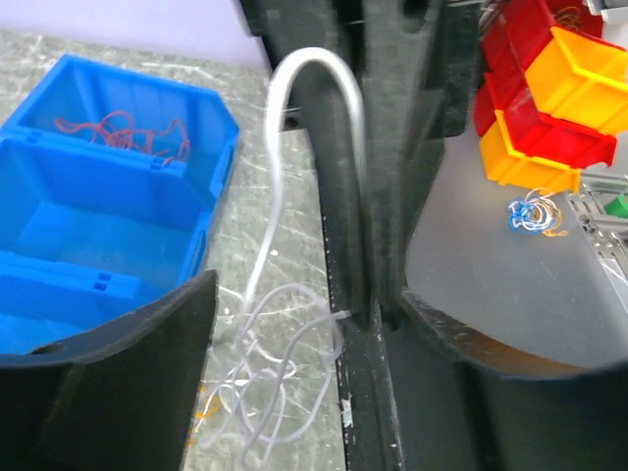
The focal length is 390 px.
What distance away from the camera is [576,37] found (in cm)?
59.2

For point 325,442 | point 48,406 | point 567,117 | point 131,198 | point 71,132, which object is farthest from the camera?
point 567,117

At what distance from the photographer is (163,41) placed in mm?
743

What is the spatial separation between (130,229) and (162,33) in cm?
44.3

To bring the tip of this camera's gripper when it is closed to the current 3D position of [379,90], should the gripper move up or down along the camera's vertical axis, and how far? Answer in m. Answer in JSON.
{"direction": "up", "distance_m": 0.053}

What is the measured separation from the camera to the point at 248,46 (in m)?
0.77

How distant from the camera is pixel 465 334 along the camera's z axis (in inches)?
3.62

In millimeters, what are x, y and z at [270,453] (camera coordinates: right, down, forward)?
(-45, 230, 406)

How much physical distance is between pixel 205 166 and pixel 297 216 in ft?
0.53

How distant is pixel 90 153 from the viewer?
42.6cm

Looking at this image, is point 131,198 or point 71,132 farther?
point 71,132

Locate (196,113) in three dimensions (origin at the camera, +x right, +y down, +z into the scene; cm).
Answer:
(-16.6, -17.8, 54.8)

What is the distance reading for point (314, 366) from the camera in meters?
0.47

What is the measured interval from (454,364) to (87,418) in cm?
6.6

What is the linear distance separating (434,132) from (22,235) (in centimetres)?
52.1

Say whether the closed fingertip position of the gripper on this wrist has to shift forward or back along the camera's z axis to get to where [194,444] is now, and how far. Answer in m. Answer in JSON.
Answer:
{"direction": "forward", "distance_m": 0.247}

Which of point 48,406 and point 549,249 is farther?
point 549,249

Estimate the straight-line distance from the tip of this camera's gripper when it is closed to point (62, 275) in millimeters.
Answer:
299

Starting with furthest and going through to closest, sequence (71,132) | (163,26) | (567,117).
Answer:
1. (163,26)
2. (567,117)
3. (71,132)

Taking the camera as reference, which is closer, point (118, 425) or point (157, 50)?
point (118, 425)

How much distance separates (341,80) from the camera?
9.3 cm

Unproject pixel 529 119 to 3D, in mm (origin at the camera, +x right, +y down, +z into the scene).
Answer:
(358, -196, 628)

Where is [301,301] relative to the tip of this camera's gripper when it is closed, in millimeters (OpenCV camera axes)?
(-9, 67, 361)

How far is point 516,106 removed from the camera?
0.67m

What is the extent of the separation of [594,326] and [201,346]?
667 mm

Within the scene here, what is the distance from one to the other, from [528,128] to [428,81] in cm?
61.4

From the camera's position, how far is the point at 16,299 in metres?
0.38
